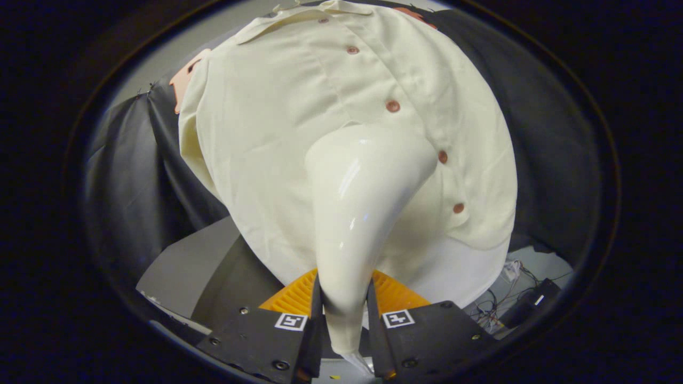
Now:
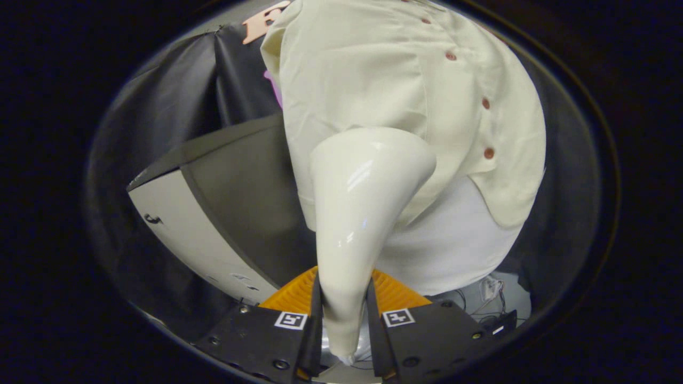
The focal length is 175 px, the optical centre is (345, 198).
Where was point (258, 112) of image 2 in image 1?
hidden
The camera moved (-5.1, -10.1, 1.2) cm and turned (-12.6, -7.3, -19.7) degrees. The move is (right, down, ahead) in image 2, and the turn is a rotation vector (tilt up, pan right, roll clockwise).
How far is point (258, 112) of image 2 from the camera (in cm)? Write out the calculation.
Same point in image 1: hidden, so can't triangulate
Depth ≈ 48.0 cm
